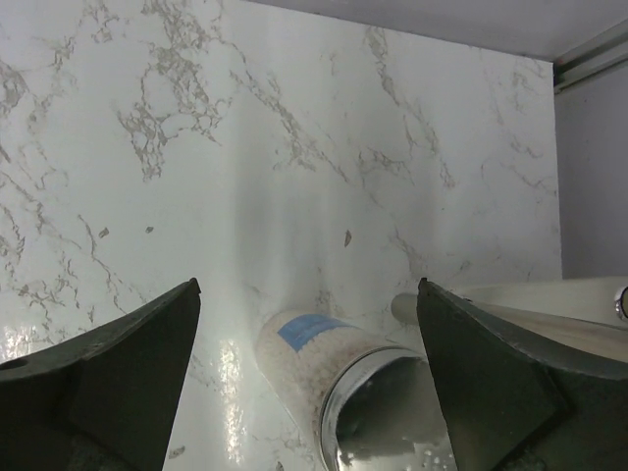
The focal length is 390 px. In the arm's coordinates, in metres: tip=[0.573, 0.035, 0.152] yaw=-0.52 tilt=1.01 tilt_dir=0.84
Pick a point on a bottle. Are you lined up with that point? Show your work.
Bottle: pixel (329, 378)
Going straight down, the gripper lands at: (250, 285)
Gap right in the image: about 0.010 m
Gap up in the image: about -0.035 m
Image right, in the arm's axes = (cos(yaw), sin(yaw)) = (cos(-0.52), sin(-0.52)) = (0.868, -0.497)
Image up, in the arm's axes = (-sin(yaw), cos(yaw)) = (0.497, 0.868)
Move = gap right * image right + gap up * image up = 0.010 * (0.868, -0.497) + (-0.035) * (0.497, 0.868) = (-0.009, -0.035) m
New position = tip + move = (0.573, 0.035) + (-0.009, -0.035) = (0.564, 0.000) m
Distance to move = sqrt((-0.009)^2 + (-0.035)^2) = 0.036 m
Lined up (within 0.02 m)? 0.036 >= 0.02, so no
